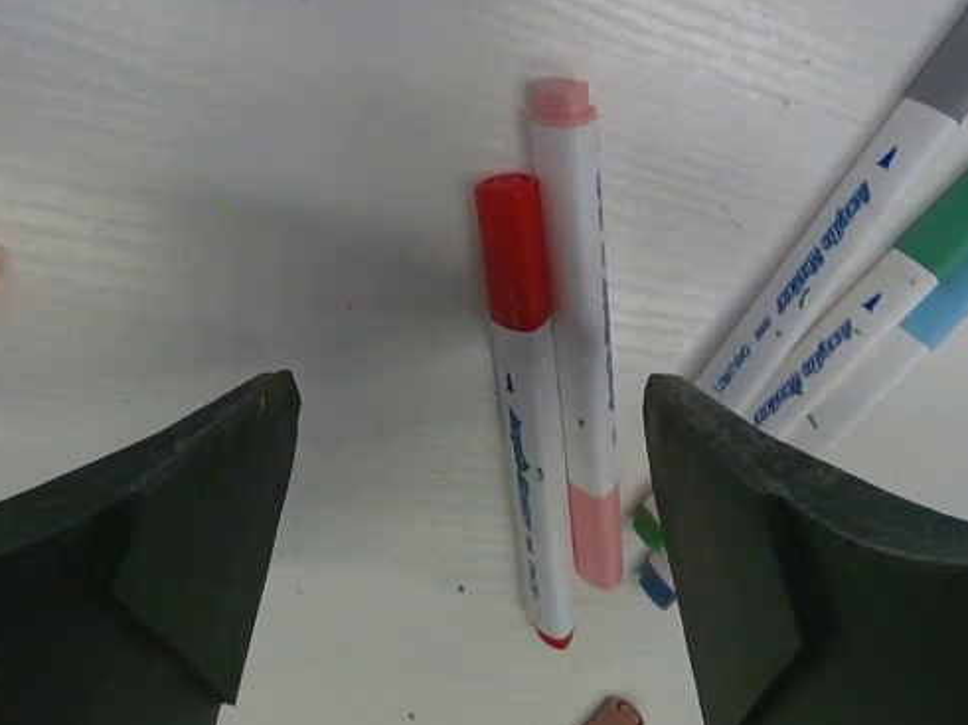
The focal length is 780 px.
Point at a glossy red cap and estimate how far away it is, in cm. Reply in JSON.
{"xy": [512, 253], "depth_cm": 15.4}
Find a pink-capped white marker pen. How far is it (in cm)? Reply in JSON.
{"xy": [577, 317], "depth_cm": 16.5}
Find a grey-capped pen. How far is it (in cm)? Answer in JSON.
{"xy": [909, 147], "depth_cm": 16.3}
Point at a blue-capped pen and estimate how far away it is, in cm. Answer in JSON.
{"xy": [939, 305], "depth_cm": 18.1}
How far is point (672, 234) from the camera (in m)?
0.169
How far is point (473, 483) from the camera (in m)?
0.183
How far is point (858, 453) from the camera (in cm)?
20.5
